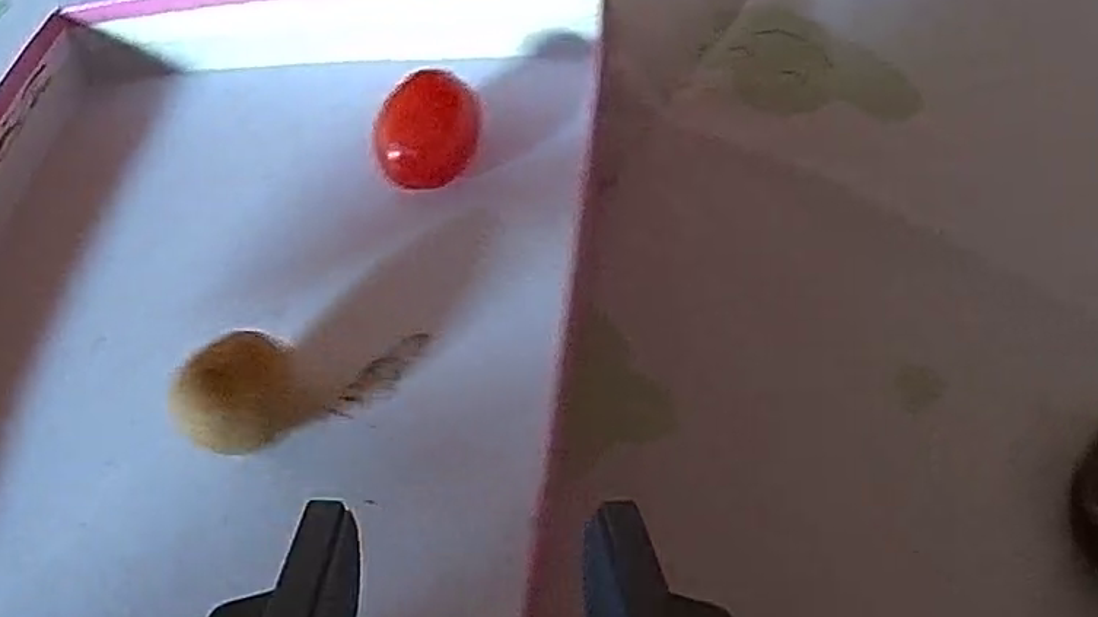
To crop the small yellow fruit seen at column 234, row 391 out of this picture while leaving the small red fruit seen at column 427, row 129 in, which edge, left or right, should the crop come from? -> left
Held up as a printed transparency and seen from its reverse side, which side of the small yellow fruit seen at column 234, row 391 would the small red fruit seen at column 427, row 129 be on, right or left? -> left
